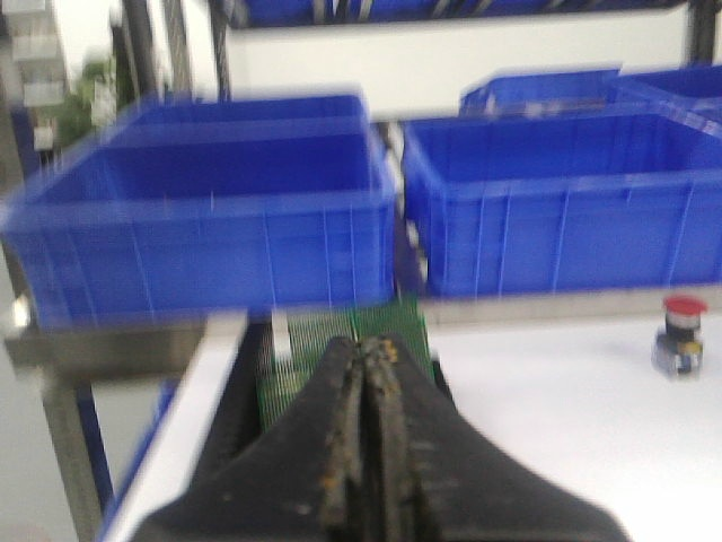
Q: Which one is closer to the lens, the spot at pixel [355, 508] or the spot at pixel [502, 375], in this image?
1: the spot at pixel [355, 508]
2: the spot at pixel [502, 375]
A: 1
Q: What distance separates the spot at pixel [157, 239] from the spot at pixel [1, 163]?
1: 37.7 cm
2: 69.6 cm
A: 1
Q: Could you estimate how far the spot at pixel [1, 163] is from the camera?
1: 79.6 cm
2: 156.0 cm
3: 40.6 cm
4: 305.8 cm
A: 1
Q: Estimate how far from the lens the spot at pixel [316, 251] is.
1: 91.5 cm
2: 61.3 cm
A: 2
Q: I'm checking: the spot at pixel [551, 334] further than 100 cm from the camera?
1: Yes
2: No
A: 2
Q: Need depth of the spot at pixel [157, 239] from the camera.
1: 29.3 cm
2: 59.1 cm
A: 2
